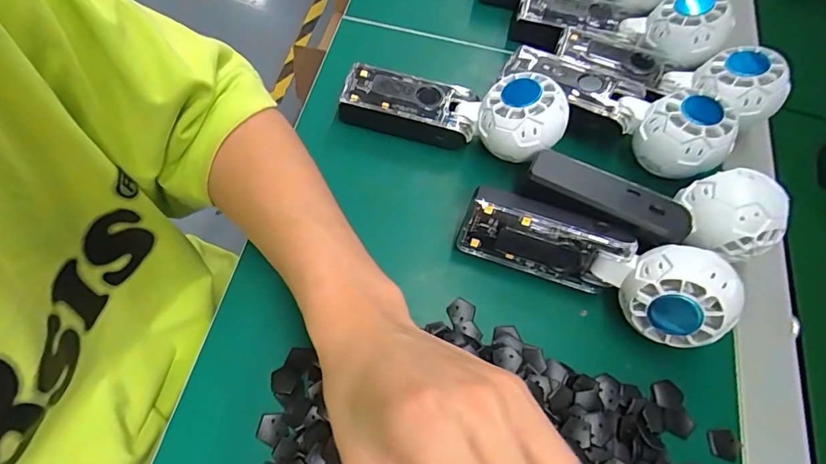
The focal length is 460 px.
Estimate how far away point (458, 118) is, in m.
0.338
